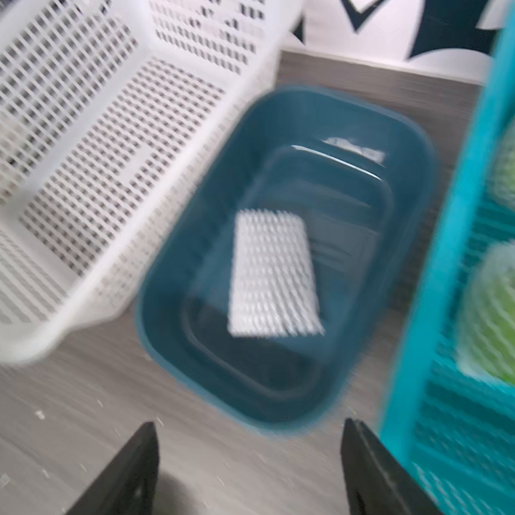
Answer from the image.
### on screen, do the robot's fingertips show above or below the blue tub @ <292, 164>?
below

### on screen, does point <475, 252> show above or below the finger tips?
above

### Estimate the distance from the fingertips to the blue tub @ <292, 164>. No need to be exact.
10 inches

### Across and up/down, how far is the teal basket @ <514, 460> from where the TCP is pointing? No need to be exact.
7 inches to the right; 5 inches down

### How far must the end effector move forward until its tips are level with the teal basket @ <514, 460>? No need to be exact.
3 inches

